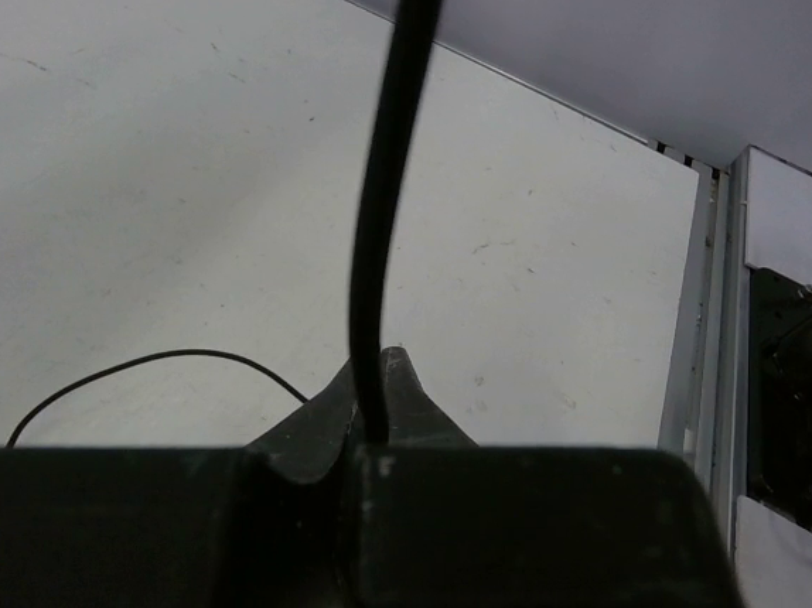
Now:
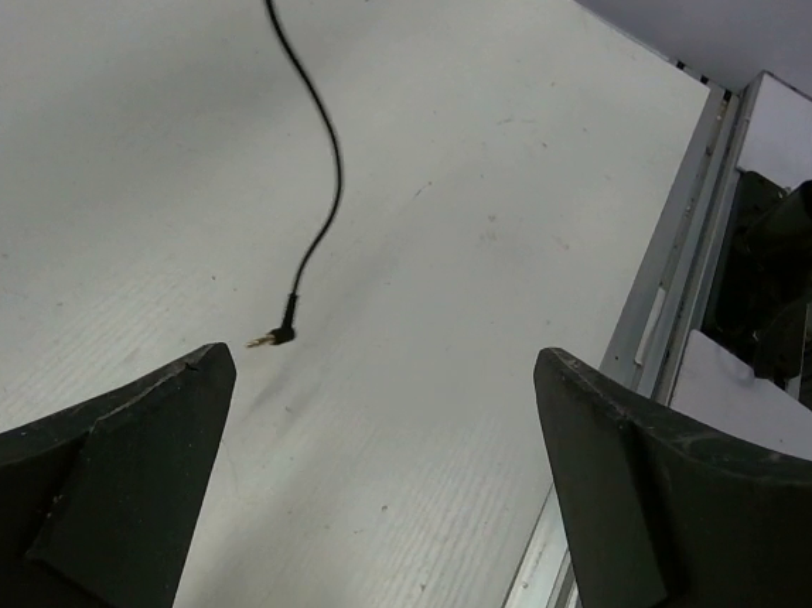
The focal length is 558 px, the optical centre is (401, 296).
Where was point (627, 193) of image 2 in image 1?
[632, 316]
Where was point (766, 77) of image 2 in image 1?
[752, 151]
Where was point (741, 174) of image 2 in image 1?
[752, 272]
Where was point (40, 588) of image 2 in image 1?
on the gripper
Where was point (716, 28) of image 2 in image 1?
[693, 106]
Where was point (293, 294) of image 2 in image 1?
hidden
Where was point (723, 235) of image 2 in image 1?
[749, 355]
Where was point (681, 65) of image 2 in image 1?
[661, 147]
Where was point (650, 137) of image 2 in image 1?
[646, 241]
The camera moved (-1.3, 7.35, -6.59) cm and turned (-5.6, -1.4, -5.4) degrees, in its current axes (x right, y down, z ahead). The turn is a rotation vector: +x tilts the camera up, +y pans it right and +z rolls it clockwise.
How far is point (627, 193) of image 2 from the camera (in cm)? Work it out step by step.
Match in image 1: (632, 316)
Lens distortion: small
With the camera's turn undone = (632, 316) rotated by (5.6, 1.4, 5.4) degrees = (648, 284)
Shift in y = 284 - 193 = 91 px
Pixels from centre = 284 - 296 = -12 px
Depth = (focal length * move down - pixels from centre * move ahead) / shift = (558 * 7.35 - (-12) * (-6.59)) / 91 = (4101.3 - 79.08) / 91 = 4022.22 / 91 = 44.2 cm
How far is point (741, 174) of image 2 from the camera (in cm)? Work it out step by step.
Match in image 1: (752, 272)
Lens distortion: small
With the camera's turn undone = (752, 272) rotated by (5.6, 1.4, 5.4) degrees = (777, 251)
Shift in y = 251 - 174 = 77 px
Pixels from centre = 251 - 296 = -45 px
Depth = (focal length * move down - pixels from centre * move ahead) / shift = (558 * 7.35 - (-45) * (-6.59)) / 77 = (4101.3 - 296.55) / 77 = 3804.75 / 77 = 49.4 cm
